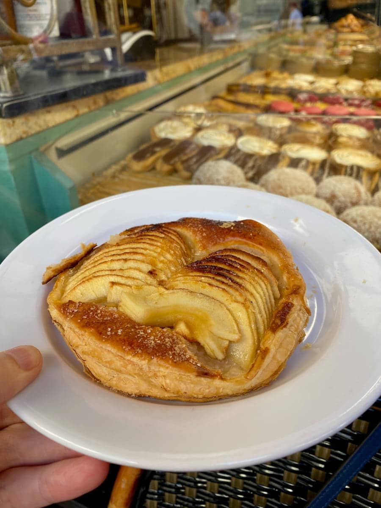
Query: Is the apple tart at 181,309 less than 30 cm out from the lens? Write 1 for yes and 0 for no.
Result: 1
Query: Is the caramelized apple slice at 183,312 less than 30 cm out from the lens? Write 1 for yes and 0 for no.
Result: 1
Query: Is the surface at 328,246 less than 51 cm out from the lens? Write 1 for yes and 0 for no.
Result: 1
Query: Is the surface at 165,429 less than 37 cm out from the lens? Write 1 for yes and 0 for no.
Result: 1
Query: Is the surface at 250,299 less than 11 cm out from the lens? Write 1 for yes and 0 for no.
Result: 0
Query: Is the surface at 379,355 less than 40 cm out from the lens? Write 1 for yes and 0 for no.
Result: 1
